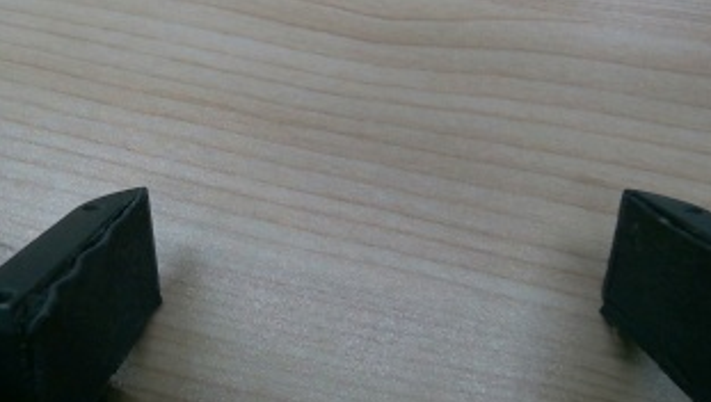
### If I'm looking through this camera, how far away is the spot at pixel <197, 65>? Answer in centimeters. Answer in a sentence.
The spot at pixel <197, 65> is at a depth of 12.0 cm.

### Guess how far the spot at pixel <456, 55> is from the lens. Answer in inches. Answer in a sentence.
Along the camera's viewing axis, the spot at pixel <456, 55> is 4.9 in out.

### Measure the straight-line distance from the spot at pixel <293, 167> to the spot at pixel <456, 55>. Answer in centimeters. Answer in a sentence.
Measured point to point, the spot at pixel <293, 167> and the spot at pixel <456, 55> are 5.1 cm apart.

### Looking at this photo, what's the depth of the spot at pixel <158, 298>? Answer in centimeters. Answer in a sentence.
Seen from the camera, the spot at pixel <158, 298> lies at a depth of 9.4 cm.

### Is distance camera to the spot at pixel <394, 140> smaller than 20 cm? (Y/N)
Y

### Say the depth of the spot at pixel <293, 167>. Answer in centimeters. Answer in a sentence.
The spot at pixel <293, 167> sits 10.9 cm from the camera.

